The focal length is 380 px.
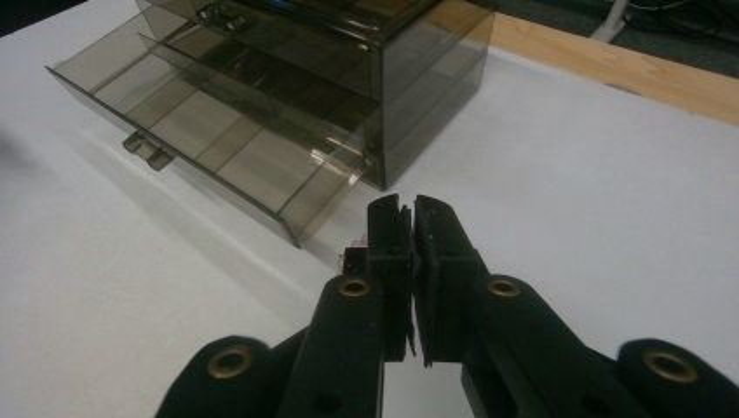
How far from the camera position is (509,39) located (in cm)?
38.3

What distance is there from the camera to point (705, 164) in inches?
9.78

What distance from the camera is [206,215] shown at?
248 millimetres

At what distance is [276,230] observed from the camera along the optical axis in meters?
0.192

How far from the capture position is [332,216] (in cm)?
24.1

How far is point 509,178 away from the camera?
251 mm

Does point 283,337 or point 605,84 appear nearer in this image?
point 283,337

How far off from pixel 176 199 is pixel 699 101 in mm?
416

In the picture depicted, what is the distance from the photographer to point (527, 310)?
64 mm

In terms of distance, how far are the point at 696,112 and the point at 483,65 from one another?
181 mm

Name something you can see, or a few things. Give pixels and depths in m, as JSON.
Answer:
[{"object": "drawer handle", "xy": [145, 150], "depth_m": 0.223}]

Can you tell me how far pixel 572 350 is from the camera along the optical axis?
0.180 ft

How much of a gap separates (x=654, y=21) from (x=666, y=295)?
177.1 centimetres

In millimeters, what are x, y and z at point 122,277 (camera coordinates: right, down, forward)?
(-146, 41, 224)

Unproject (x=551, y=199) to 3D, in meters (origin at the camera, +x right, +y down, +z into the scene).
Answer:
(0.116, -0.006, 0.239)

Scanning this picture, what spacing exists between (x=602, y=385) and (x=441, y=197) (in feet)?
0.654

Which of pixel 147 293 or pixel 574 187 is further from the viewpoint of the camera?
pixel 574 187

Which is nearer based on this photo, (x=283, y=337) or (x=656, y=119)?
(x=283, y=337)
